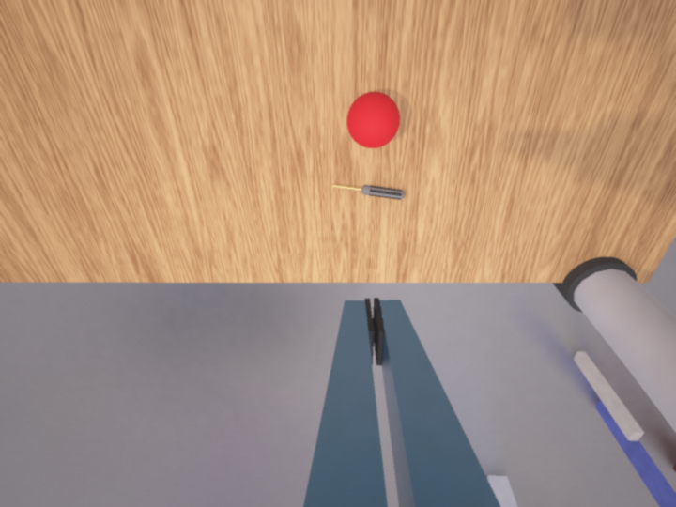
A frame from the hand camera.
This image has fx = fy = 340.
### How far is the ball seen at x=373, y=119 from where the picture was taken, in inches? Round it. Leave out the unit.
13

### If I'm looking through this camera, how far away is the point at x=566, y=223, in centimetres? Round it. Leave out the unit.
45

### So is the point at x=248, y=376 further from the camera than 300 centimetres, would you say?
No.

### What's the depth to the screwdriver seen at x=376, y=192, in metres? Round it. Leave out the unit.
0.42

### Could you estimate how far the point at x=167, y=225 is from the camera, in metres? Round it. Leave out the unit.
0.48

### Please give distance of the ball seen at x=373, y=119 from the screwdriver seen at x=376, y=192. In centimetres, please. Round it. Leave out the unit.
10

